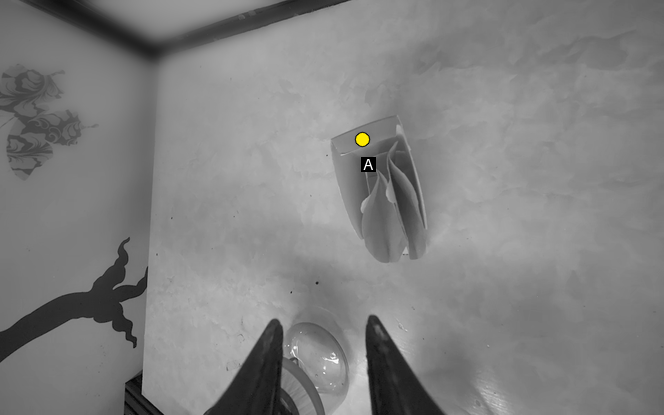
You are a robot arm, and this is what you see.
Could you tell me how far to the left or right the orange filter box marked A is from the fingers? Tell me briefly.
From here, 3.3 centimetres to the right.
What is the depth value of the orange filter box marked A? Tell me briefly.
Looks like 17.8 centimetres.
